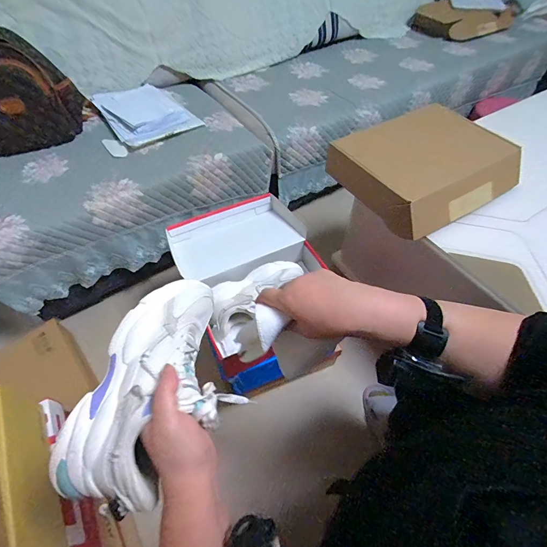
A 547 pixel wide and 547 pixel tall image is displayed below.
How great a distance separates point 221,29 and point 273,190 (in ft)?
2.160

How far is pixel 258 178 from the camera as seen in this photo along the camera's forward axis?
41.86 inches

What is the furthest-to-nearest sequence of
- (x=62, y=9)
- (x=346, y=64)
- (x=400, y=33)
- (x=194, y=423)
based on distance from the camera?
1. (x=400, y=33)
2. (x=346, y=64)
3. (x=62, y=9)
4. (x=194, y=423)

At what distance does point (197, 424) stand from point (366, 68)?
1.499 meters

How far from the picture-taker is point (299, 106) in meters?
1.131

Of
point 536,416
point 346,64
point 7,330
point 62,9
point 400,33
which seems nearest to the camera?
point 536,416

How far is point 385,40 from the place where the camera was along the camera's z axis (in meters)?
1.524

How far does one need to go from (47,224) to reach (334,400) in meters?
0.887

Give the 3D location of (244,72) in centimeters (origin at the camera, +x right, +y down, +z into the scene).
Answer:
(-12.0, -83.2, 127.1)

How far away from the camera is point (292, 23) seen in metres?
1.293

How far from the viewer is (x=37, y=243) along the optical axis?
77.9 centimetres

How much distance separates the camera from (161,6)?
3.519ft

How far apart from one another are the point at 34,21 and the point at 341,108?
1.011 metres

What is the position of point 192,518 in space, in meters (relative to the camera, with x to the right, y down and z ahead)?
(-0.071, 0.213, 0.277)

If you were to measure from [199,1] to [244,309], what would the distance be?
1189mm

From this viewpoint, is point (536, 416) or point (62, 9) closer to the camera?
point (536, 416)

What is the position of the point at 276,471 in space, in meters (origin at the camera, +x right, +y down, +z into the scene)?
(0.008, 0.505, 0.809)

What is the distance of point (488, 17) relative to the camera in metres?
1.302

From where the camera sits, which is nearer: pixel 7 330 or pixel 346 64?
pixel 7 330

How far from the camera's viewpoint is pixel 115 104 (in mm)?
1032

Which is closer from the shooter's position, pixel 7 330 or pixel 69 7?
pixel 69 7

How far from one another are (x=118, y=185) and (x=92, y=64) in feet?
1.788

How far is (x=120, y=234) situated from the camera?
0.892 m
